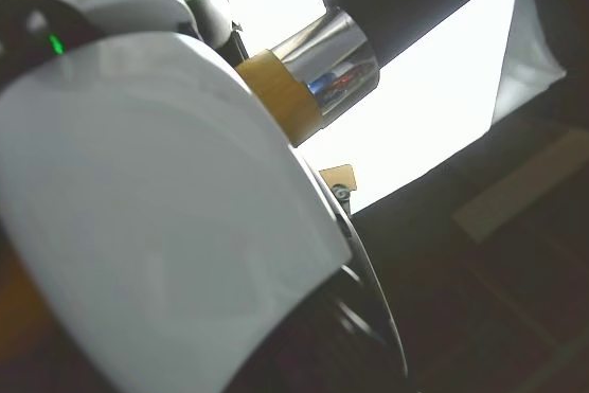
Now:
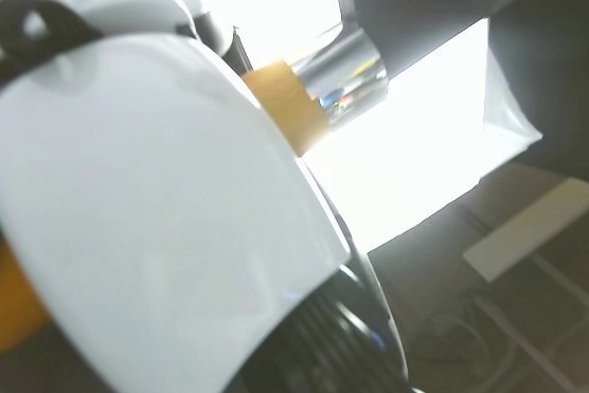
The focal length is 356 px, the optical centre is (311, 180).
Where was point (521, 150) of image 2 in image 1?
[541, 91]
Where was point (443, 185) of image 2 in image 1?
[453, 131]
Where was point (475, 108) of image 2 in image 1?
[497, 35]
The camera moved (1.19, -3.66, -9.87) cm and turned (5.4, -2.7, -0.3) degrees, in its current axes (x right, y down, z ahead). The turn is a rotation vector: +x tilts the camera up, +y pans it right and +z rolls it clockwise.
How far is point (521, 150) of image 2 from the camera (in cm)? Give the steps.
Same point in image 1: (541, 91)
Lens distortion: too large to triangulate
Estimated depth ~ 70.1 cm
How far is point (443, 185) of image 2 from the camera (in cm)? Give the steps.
Same point in image 1: (453, 131)
Lens distortion: small
Without the rotation = (453, 131) rotated by (-5.4, 2.7, 0.3) degrees = (472, 165)
Shift in x = 472 - 443 = 29 px
Pixels from centre = 472 - 311 = 161 px
Depth = (focal length * move right - pixels from centre * move ahead) / shift = (356 * 1.19 - 161 * (-9.87)) / 29 = (423.64 - (-1589.07)) / 29 = 2012.71 / 29 = 69.4 cm
